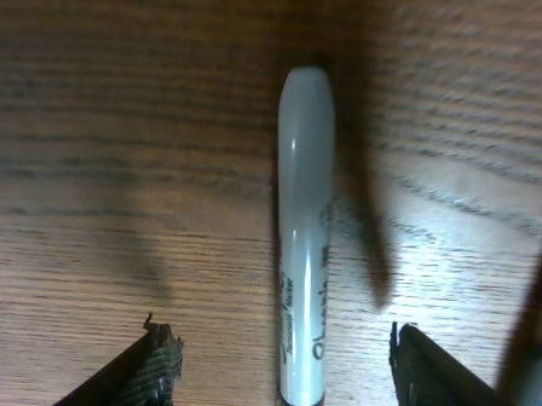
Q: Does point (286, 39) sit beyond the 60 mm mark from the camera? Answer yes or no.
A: yes
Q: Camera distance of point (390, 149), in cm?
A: It's 8 cm away.
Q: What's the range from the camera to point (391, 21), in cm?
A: About 7 cm.
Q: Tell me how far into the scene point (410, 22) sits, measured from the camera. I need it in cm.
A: Depth: 7 cm.
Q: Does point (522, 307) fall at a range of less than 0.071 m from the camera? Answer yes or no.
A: no
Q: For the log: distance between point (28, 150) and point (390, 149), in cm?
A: Close to 8 cm.
